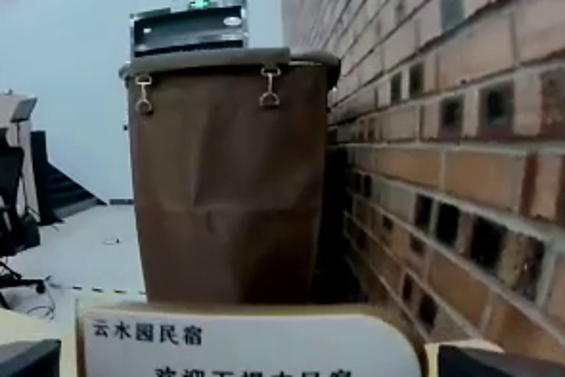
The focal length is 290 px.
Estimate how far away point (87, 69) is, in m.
3.863
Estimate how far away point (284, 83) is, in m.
0.458
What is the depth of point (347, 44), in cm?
67.4
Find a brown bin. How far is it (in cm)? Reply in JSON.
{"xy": [230, 175], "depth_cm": 49.8}
